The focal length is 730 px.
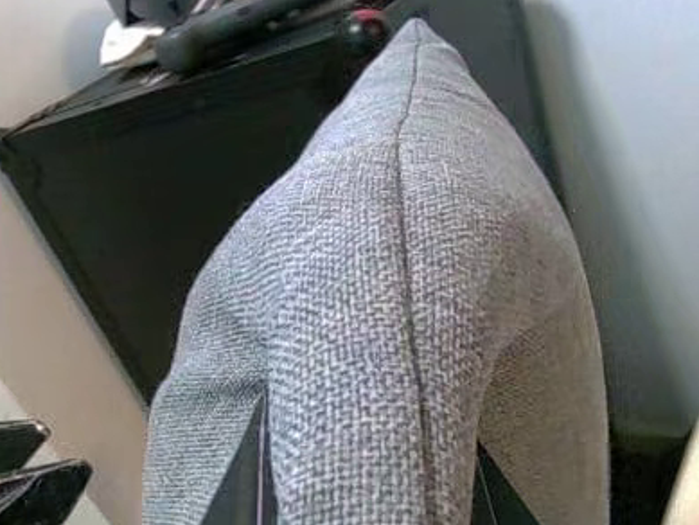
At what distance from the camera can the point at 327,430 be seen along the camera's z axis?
2.70 inches

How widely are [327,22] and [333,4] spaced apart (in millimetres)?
53

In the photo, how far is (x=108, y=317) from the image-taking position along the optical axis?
803mm

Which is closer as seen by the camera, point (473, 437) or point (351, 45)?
point (473, 437)

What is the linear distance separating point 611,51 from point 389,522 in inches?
31.73

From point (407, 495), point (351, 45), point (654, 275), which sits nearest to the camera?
point (407, 495)

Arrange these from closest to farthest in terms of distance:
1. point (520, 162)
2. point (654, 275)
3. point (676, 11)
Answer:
point (520, 162) < point (676, 11) < point (654, 275)

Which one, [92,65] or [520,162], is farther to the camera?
[92,65]

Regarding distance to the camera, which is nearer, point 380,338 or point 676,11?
point 380,338

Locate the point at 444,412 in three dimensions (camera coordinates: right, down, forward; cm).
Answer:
(0.9, 1.4, 7.1)

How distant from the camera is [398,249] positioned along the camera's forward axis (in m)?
0.084

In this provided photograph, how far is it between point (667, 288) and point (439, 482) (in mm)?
938

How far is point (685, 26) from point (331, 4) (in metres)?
0.373

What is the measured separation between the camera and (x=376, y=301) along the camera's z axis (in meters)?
0.077

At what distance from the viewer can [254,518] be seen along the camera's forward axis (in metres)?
0.068

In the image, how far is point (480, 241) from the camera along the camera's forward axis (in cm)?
9.3

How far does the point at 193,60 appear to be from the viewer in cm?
58.5

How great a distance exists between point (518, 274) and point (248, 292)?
3.8 cm

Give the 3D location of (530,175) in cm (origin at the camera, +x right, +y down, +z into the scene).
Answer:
(3.2, -1.6, 13.6)

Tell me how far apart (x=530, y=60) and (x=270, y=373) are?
2.655 ft

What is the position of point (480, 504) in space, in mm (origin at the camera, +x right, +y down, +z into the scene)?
(13, 25, 75)

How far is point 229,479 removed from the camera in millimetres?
74

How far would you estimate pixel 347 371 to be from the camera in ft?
0.236
